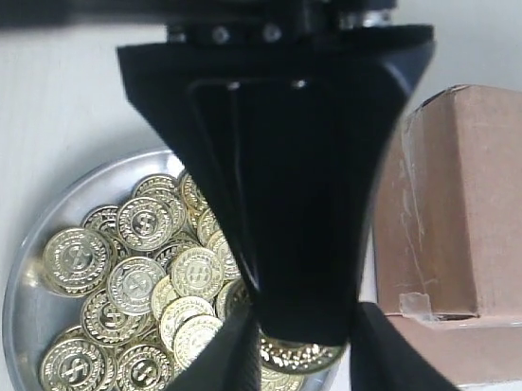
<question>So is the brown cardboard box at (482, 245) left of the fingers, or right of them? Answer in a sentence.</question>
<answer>The side of the gripper that the brown cardboard box at (482, 245) is on is the right.</answer>
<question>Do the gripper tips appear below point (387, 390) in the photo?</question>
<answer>No.</answer>
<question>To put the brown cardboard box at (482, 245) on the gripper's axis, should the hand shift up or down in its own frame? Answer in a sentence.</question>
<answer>To aim directly at the brown cardboard box at (482, 245), the end effector must shift, in its own frame, down.</answer>
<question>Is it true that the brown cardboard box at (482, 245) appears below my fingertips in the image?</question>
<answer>No.</answer>
